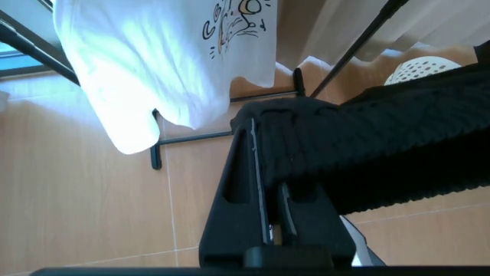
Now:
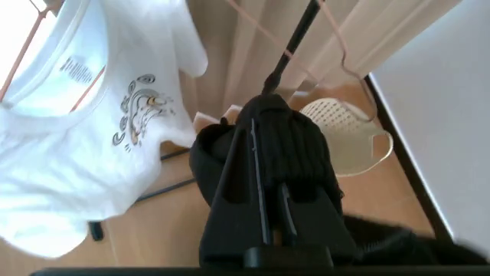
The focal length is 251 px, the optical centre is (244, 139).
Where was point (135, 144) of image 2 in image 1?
[219, 53]
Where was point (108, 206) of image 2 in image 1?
[184, 112]
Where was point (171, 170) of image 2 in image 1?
[233, 115]
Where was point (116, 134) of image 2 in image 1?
[208, 23]
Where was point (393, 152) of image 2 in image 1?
out of view
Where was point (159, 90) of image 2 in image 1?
out of view
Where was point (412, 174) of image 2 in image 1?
out of view
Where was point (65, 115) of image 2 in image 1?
out of view
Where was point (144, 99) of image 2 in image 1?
[237, 0]
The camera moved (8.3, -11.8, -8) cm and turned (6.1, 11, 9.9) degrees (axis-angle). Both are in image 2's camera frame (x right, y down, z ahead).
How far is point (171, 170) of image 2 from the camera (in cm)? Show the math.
In image 1: (233, 115)
Lens distortion: small
With the camera's turn undone = (233, 115) rotated by (-6.1, -11, -9.9) degrees = (182, 148)
Shift in y = 148 - 170 = -22 px
Pixels from centre = 148 - 139 = 9 px
Depth = (focal length * move down - pixels from centre * move ahead) / shift = (251 * (-11.8) - 9 * (-8)) / (-22) = (-2961.8 - (-72)) / (-22) = -2889.8 / (-22) = 131.4 cm
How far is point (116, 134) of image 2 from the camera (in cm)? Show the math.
In image 1: (208, 23)
Lens distortion: small
With the camera's turn undone = (208, 23) rotated by (-6.1, -11, -9.9) degrees = (142, 61)
Shift in y = 61 - 134 = -73 px
Pixels from centre = 61 - 139 = -78 px
Depth = (focal length * move down - pixels from centre * move ahead) / shift = (251 * (-11.8) - (-78) * (-8)) / (-73) = (-2961.8 - 624) / (-73) = -3585.8 / (-73) = 49.1 cm
